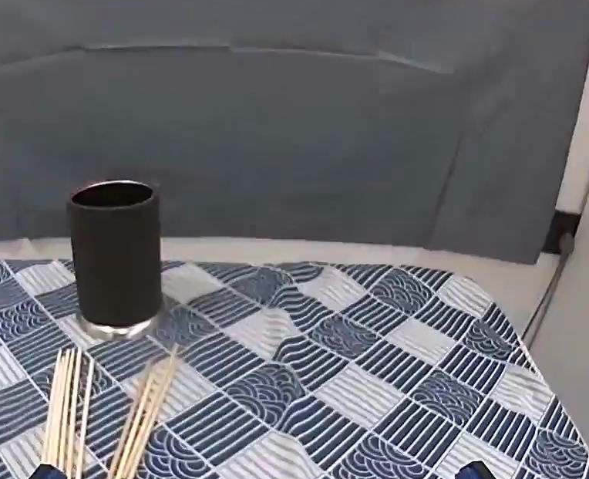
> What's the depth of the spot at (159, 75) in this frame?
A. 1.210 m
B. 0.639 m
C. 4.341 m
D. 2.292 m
B
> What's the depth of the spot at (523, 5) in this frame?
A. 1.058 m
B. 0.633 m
B
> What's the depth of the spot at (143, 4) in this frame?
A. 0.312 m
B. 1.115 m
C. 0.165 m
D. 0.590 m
D
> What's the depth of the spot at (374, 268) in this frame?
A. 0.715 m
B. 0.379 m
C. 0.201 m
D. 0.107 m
A
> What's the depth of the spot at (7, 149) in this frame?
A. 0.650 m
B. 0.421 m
A
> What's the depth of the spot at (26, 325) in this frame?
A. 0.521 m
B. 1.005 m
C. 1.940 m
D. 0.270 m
A
